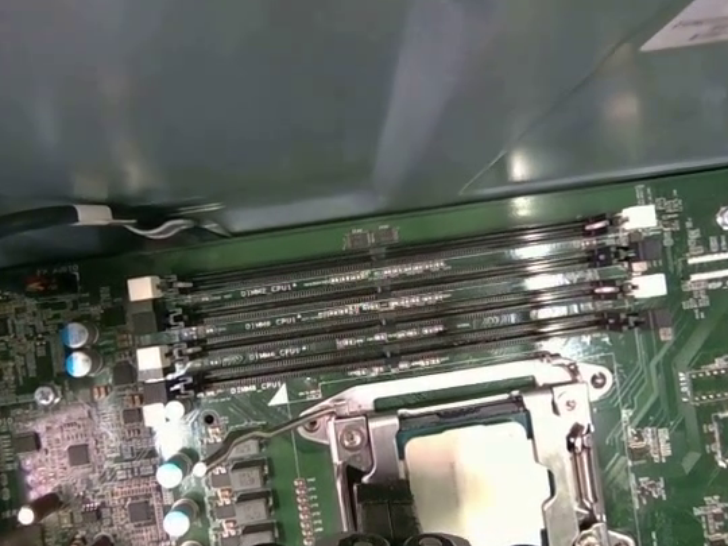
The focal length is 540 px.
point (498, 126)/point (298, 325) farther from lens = point (298, 325)
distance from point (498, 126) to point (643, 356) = 0.11 meters
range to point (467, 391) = 0.17 meters
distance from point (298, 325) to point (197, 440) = 0.05 meters
